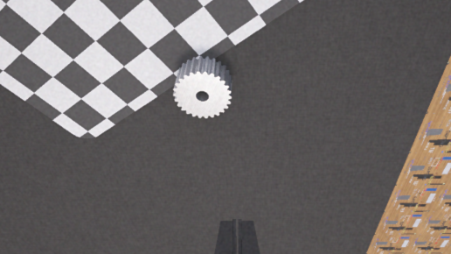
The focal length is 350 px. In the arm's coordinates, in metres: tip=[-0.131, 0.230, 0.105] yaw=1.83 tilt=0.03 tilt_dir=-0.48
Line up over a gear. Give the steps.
Gear: at (206, 81)
Spot straight below the gripper: (240, 41)
Error right in the picture ≈ -0.021 m
Error up in the picture ≈ -0.016 m
Picture right, in the arm's axes = (cos(yaw), sin(yaw)) = (cos(1.83), sin(1.83)) = (-0.256, 0.967)
Picture up, in the arm's axes = (-sin(yaw), cos(yaw)) = (-0.967, -0.256)
Move = error right × picture right + error up × picture up = -0.021 × (-0.256, 0.967) + (-0.016) × (-0.967, -0.256) = (0.021, -0.016) m
New position = tip + move = (-0.131, 0.230) + (0.021, -0.016) = (-0.110, 0.214) m
Distance to move = √(0.021² + (-0.016)²) = 0.026 m
Lined up already (within 0.02 m)? 0.026 ≥ 0.02, so no
